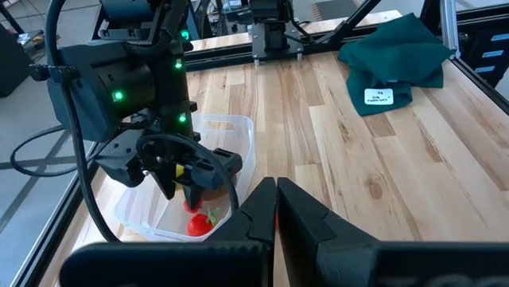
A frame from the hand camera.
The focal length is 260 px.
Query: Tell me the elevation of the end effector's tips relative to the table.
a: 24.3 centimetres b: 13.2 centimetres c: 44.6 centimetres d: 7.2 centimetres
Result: a
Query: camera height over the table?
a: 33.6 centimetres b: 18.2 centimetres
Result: a
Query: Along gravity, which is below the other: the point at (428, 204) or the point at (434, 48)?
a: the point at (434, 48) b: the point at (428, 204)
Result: b
